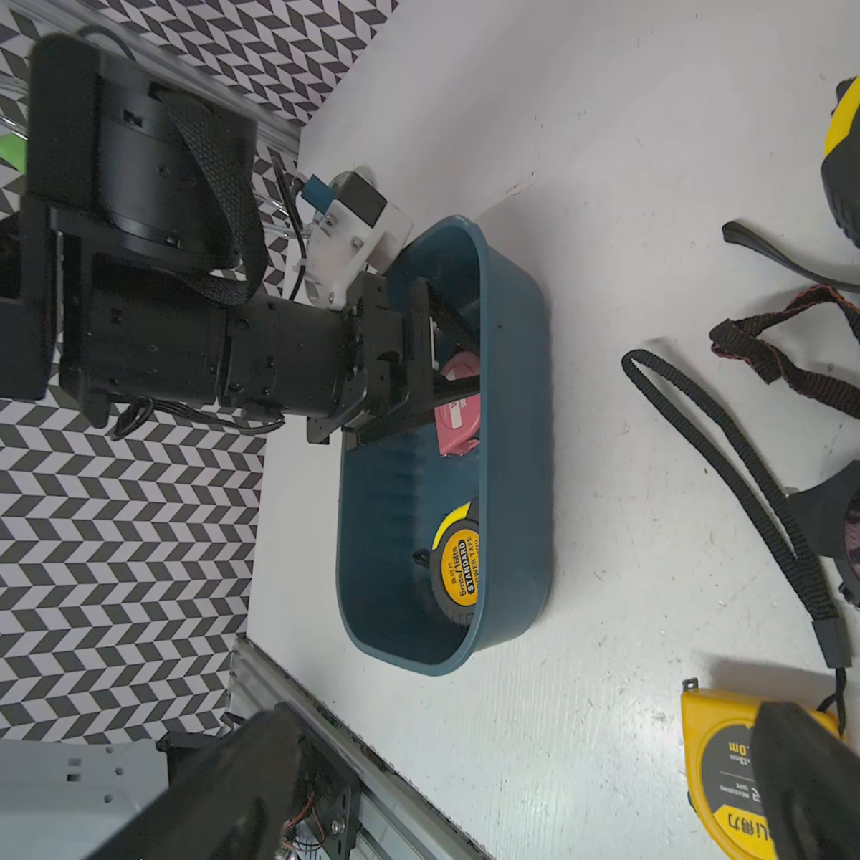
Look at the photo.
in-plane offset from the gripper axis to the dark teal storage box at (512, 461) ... right: 1 cm and down: 3 cm
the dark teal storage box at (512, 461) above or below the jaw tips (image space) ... above
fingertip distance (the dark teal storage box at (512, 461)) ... 16 cm
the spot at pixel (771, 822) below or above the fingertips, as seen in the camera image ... below
